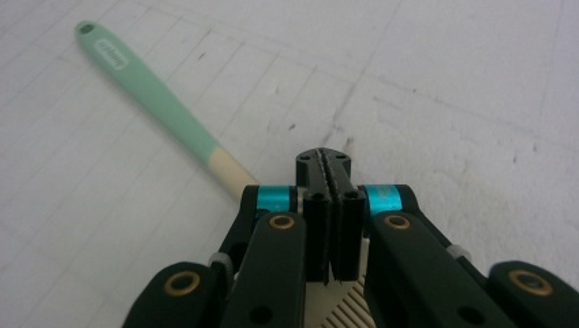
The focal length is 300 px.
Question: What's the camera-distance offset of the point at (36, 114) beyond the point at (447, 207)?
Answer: 2.3 cm

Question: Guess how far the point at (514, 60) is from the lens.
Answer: 13.4 cm

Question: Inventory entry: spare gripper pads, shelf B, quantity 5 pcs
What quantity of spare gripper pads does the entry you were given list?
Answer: 5 pcs

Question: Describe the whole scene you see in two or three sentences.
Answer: My black gripper, with its jaws closed, is in the foreground at the bottom of the view. Beneath and beyond it is a pale, scuffed surface marked with faint lines. A utensil with a two-tone handle lies diagonally across it, partly hidden by the gripper.

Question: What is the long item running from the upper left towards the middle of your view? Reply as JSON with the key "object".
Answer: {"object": "utensil handle"}

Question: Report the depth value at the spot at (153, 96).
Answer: 13.2 cm

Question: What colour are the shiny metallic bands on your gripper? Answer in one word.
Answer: Blue

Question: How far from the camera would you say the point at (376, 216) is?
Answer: 6.9 cm

